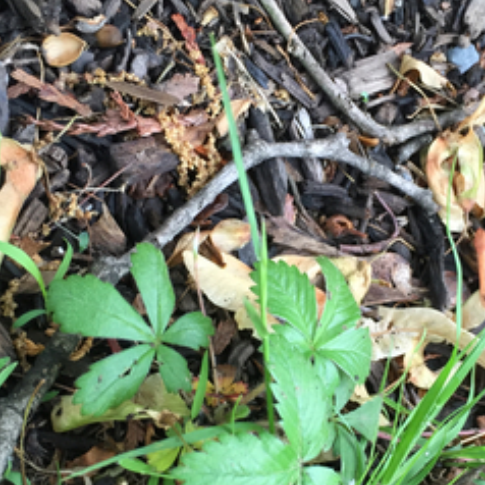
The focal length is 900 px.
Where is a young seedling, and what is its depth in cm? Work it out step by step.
Position in the image: (129, 325)
Edge pixels: (92, 276), (170, 392)
Size in pixels = √((170 - 92)² + (392 - 276)²) = 140 px
Real size ≈ 3.1 cm
Depth = focal length × real size / size in pixels = 900 × 3.1 / 140 = 19.9 cm
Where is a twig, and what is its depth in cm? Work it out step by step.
Position in the image: (253, 162)
Edge pixels: (94, 267), (408, 178)
Size in pixels = √((408 - 94)² + (267 - 178)²) = 326 px
Real size ≈ 8.6 cm
Depth = focal length × real size / size in pixels = 900 × 8.6 / 326 = 23.7 cm
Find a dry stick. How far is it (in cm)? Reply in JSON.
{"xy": [115, 267], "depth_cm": 22.4}
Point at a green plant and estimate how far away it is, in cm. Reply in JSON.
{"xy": [300, 414], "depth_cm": 18.7}
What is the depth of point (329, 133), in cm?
26.1
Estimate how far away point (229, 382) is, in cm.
23.3
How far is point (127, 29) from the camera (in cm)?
24.2
